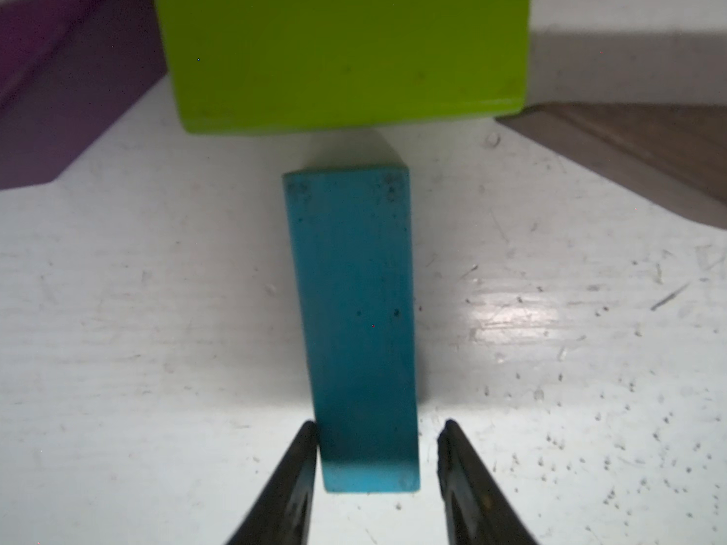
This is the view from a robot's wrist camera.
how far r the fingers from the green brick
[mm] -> 93 millimeters
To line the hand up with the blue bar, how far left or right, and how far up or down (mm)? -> left: 5 millimeters and up: 42 millimeters
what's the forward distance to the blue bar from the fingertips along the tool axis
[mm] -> 6 millimeters
